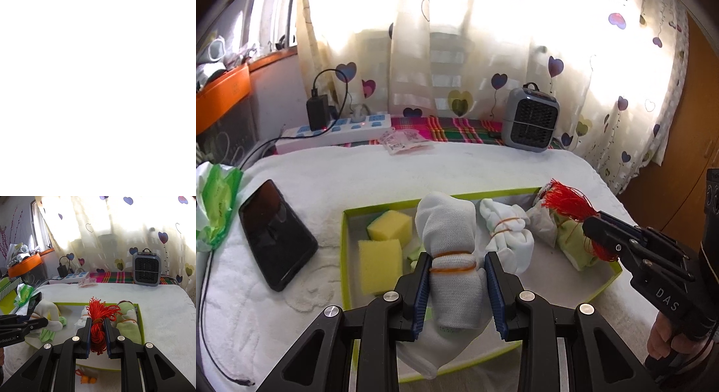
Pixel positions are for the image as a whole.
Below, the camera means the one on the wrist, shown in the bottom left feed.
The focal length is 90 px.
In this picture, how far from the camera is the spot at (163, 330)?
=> ~164 mm
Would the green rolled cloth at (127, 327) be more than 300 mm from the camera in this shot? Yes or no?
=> No
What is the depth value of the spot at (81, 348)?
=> ~69 mm
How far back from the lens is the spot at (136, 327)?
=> ~145 mm
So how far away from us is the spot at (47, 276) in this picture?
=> ~664 mm
